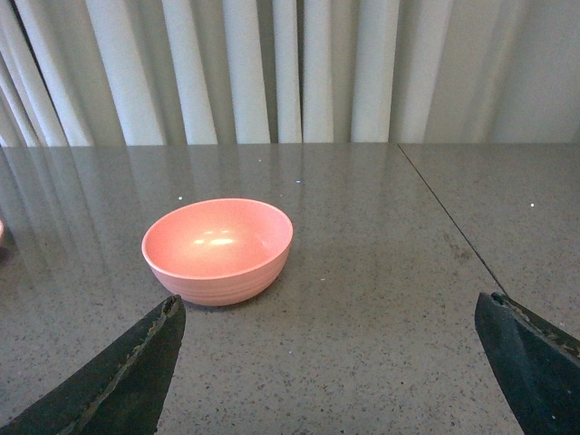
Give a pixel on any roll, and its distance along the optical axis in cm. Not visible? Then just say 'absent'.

absent

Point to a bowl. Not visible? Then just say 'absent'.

(218, 250)

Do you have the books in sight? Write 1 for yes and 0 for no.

0

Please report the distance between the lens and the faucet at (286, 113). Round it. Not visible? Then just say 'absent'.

absent

